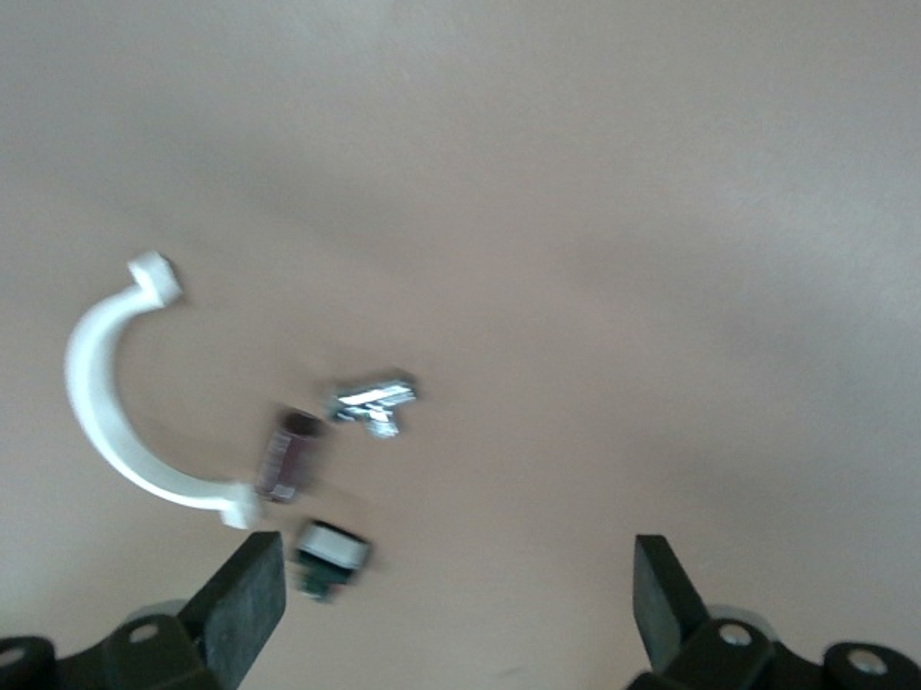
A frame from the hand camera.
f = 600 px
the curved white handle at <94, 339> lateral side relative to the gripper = left
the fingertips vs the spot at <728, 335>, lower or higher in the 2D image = lower
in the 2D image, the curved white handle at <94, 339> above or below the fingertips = above
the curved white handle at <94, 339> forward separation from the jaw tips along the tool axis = 9.4 in
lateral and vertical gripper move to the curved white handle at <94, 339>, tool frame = left: 10.3 in, then up: 1.7 in
